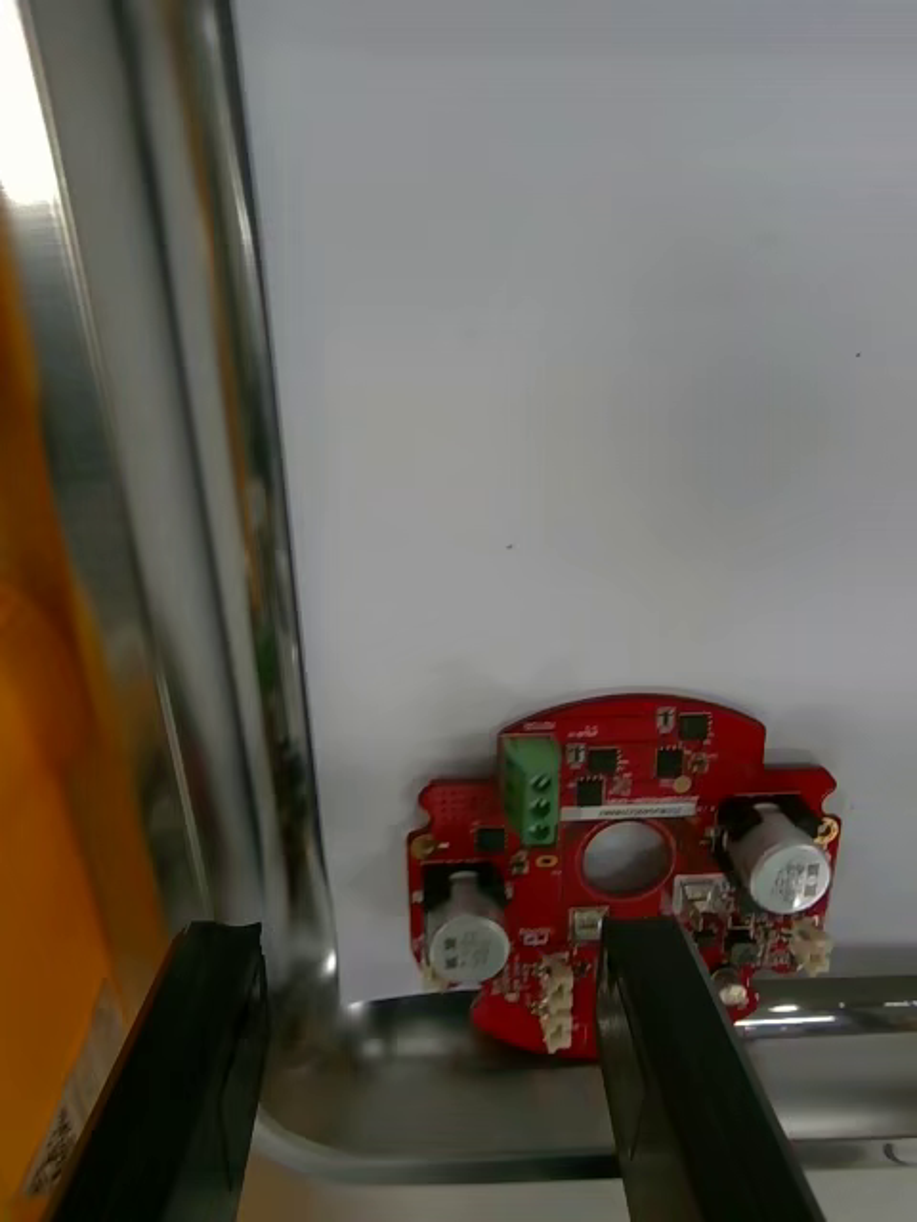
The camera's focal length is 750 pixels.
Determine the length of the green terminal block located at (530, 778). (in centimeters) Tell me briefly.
I'd put the green terminal block located at (530, 778) at 2.0 centimetres.
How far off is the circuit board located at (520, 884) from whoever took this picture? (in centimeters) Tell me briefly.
Around 15.7 centimetres.
